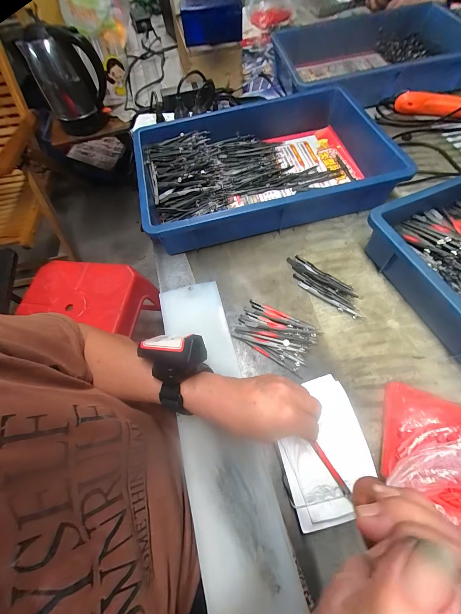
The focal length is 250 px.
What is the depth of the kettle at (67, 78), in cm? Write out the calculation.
Endpoints: (37, 20), (99, 131)
Real size ≈ 38.3 cm
Size in pixels = √((99 - 37)² + (131 - 20)²) = 127 px
Depth = focal length · real size / size in pixels = 250 · 38.3 / 127 = 75.4 cm
